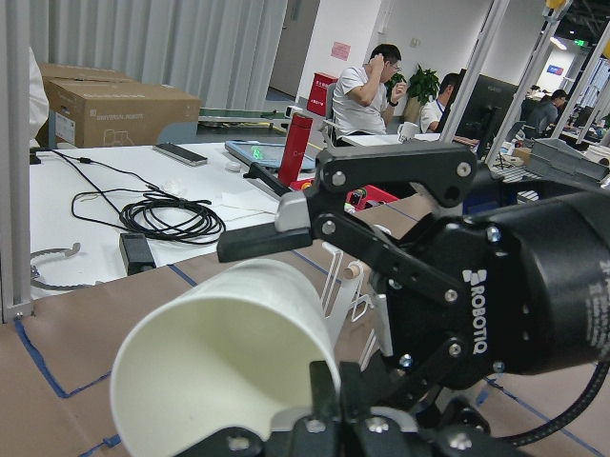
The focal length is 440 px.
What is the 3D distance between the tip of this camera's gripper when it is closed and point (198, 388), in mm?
60

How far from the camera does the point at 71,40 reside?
124.47 inches

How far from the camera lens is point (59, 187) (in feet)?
3.303

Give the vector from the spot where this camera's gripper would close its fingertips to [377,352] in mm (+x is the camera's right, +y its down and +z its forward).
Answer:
(22, 3, 59)

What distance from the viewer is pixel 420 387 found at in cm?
19.2

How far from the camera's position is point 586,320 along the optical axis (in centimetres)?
16.8

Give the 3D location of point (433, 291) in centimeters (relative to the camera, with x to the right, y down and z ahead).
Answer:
(5.1, 2.5, 18.0)

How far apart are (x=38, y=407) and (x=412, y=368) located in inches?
16.31

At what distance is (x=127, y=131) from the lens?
2867 mm

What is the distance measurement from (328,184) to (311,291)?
53 mm

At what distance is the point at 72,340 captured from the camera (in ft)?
1.721

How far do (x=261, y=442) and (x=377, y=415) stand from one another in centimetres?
3.2

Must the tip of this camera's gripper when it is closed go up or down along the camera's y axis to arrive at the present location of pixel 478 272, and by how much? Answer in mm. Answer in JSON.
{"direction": "up", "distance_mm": 40}

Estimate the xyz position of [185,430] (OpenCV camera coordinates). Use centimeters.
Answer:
(-4.6, 7.5, 16.5)

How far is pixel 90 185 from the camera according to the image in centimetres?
105.6

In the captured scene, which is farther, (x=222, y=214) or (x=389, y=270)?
(x=222, y=214)

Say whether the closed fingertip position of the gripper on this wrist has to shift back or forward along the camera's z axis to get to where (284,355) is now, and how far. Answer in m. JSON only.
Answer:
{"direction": "forward", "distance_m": 0.047}

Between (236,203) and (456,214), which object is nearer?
(456,214)

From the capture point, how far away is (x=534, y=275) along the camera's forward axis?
0.172 metres

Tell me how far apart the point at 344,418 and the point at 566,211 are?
127mm

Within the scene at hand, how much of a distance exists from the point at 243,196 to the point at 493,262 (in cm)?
108.4

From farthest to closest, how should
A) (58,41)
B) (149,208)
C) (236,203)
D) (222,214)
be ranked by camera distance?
(58,41), (236,203), (222,214), (149,208)

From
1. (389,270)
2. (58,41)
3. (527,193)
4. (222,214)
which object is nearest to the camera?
(389,270)

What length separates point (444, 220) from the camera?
18.6 centimetres

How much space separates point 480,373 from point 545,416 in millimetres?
547

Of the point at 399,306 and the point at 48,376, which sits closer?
the point at 399,306

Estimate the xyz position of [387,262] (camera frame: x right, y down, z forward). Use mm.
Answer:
(32, 13, 175)
